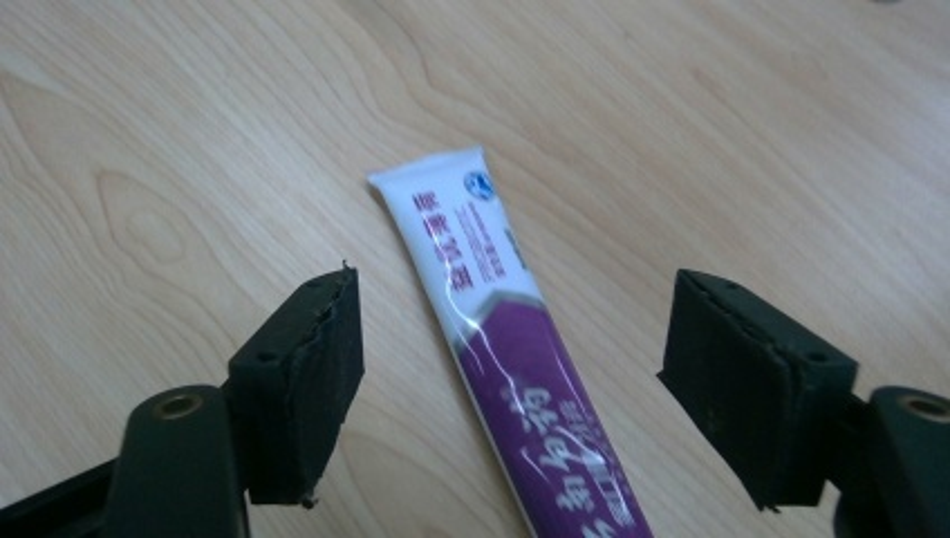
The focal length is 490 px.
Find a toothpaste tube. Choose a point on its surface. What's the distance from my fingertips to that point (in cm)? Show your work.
Where the fingertips would meet: pixel (512, 297), depth ≈ 11.2 cm
Toothpaste tube: pixel (518, 375), depth ≈ 14.8 cm
Ahead = object depth − fingertip depth = 14.8 − 11.2 = 3.6 cm
Right of the fingertips ≈ 0.5 cm
Down from the fingertips ≈ 2.6 cm
Distance = √(ahead² + right² + down²) = √(3.6² + 0.5² + 2.6²) = 4.5 cm
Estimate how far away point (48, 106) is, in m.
0.180
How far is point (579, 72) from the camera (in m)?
0.223
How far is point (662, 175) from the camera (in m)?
0.209
